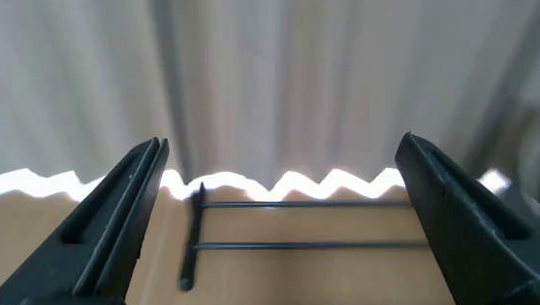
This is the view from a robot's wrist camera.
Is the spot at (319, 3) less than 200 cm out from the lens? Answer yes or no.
yes

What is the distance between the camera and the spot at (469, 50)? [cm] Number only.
82.7

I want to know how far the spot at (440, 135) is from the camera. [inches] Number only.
39.0

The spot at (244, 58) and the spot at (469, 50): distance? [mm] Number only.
575

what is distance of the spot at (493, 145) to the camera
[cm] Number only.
101.6

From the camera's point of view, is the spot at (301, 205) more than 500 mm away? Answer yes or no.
yes

